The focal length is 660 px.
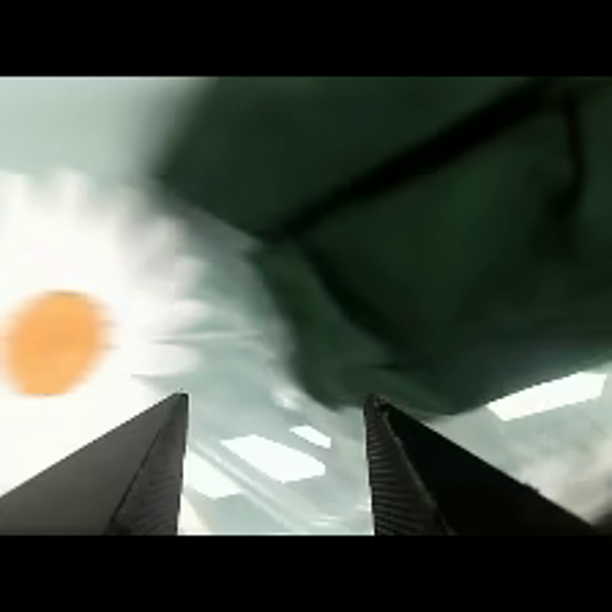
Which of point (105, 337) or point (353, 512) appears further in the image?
point (353, 512)

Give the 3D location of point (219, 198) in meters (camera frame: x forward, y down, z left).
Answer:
(0.258, -0.047, 0.026)

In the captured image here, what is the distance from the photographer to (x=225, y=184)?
25.8 centimetres

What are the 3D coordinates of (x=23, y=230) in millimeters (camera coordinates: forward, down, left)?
(214, -28, 85)

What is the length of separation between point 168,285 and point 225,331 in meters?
0.035

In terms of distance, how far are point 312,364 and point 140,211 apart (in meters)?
0.116

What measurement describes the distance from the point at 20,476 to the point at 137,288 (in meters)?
0.079

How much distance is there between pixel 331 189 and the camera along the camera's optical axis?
28.9cm

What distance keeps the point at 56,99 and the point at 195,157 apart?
54 mm

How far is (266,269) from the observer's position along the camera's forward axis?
281 mm

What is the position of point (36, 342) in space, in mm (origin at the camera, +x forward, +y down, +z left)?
(224, 9, 85)

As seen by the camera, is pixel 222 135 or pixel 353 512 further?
pixel 353 512

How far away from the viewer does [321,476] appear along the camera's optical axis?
0.337 m

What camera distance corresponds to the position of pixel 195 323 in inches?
10.42

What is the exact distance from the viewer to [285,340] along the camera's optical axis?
0.298 m

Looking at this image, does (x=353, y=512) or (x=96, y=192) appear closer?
(x=96, y=192)

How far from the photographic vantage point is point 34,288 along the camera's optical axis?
0.720ft

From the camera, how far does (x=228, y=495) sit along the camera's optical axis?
11.74 inches

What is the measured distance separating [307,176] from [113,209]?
0.287 feet

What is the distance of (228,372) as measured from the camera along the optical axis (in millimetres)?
281

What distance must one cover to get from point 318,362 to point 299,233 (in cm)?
6.5
